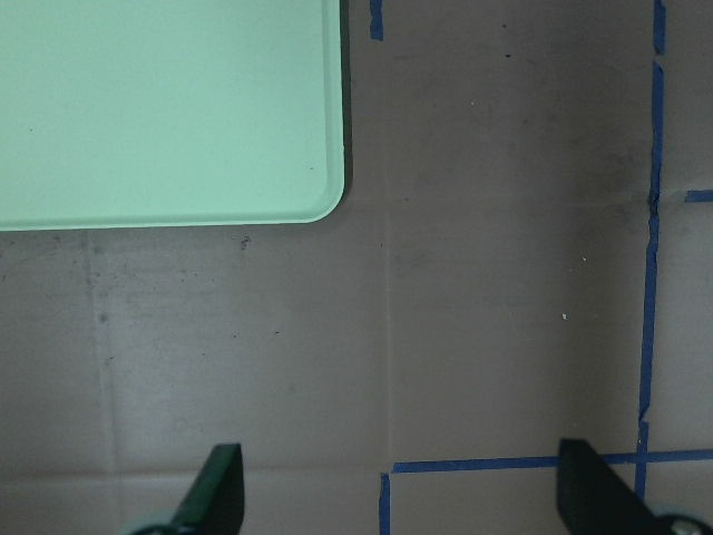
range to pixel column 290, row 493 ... 18 in
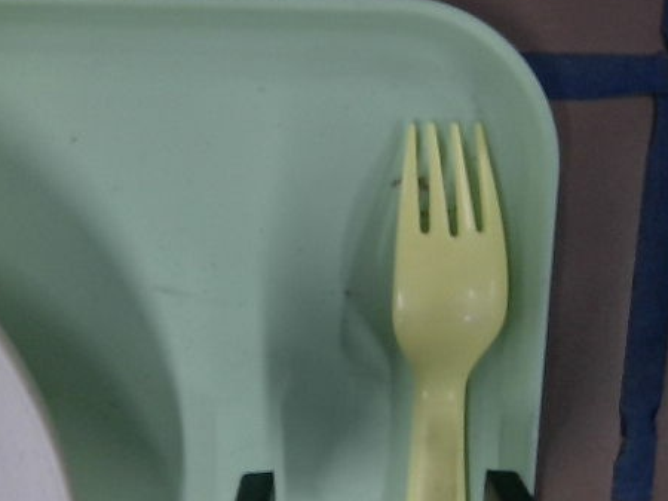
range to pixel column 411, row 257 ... 6 in
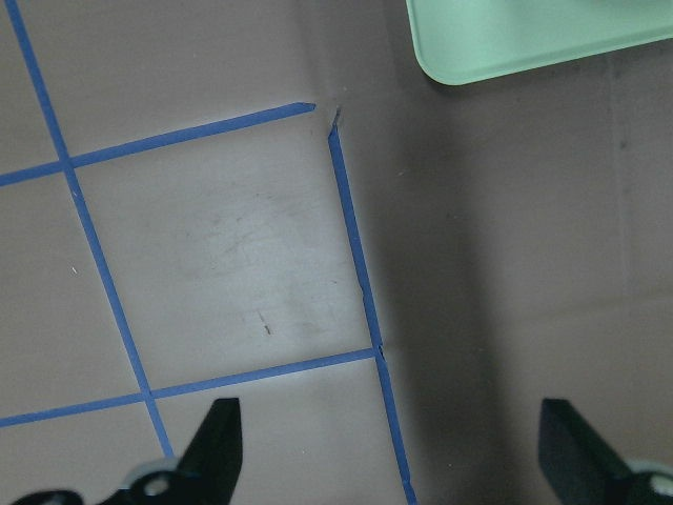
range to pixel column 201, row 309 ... 19 in
